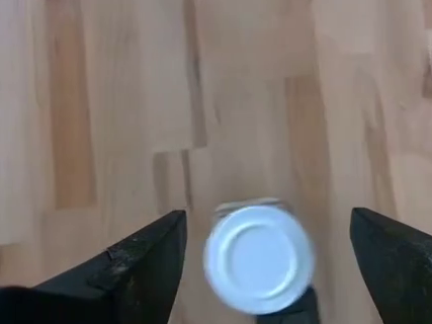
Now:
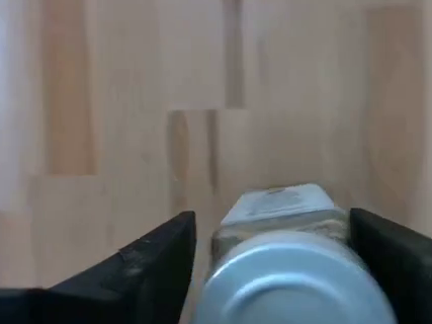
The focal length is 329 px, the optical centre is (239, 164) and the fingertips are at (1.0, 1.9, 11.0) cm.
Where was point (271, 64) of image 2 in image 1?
[224, 115]
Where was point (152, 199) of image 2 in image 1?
[143, 220]
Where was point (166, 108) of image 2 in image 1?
[151, 151]
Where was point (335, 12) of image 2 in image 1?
[263, 79]
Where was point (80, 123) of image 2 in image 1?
[82, 166]
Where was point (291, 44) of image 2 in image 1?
[236, 101]
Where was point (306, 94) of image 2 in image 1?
[249, 135]
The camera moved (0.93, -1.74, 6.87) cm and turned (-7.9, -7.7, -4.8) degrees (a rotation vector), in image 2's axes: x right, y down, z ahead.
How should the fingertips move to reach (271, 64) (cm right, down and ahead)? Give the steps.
Match in image 1: (224, 115)
Lens distortion: small
Without the rotation = (224, 115) rotated by (7.9, 7.7, 4.8) degrees = (275, 68)
Shift in x = 275 - 271 = 4 px, too small to triangulate
Depth ≈ 17.1 cm
Right of the camera = (x - centre x) · depth / focal length = (271 - 239) · 17.1 / 329 = 1.7 cm
Down from the camera = (y - centre y) · depth / focal length = (64 - 164) · 17.1 / 329 = -5.2 cm
From the fingertips = (right, down, depth) - fingertips = (1.7, -5.2, 17.1) - (1.0, 1.9, 11.0) = (0.7, -7.1, 6.1) cm
Between the fingers? no
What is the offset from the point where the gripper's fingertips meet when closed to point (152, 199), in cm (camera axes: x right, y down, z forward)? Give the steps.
Match in image 1: (143, 220)
Lens distortion: small
Without the rotation = (143, 220) rotated by (7.9, 7.7, 4.8) degrees = (188, 167)
Shift in x = 188 - 152 = 36 px
Pixels from centre = 188 - 239 = -51 px
Depth = (focal length · move right - pixels from centre · move ahead) / shift = (329 · 0.93 - (-51) · 6.87) / 36 = (305.97 - (-350.37)) / 36 = 656.34 / 36 = 18.2 cm
Right of the camera = (x - centre x) · depth / focal length = (152 - 239) · 18.2 / 329 = -4.8 cm
Down from the camera = (y - centre y) · depth / focal length = (199 - 164) · 18.2 / 329 = 1.9 cm
From the fingertips = (right, down, depth) - fingertips = (-4.8, 1.9, 18.2) - (1.0, 1.9, 11.0) = (-5.8, 0.0, 7.2) cm
Between the fingers? no
